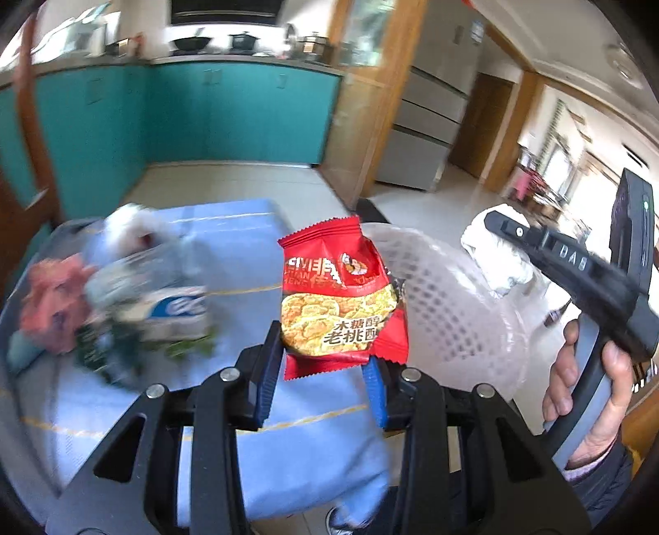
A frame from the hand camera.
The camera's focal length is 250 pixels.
### is the camera less than 70 cm away from the pale pink perforated basket @ <466, 313>
If it isn't there, say "skip".
yes

### Locate a white wrapper with one point. If it isn't there, say "skip".
<494, 255>

### For this image, is the blue tablecloth @ <255, 255> less than 80 cm away from the camera? If it isn't there, say "skip".
yes

### Find the depth of the red snack packet. Answer in cm. Just the number. If it isn't there, say "skip".
12

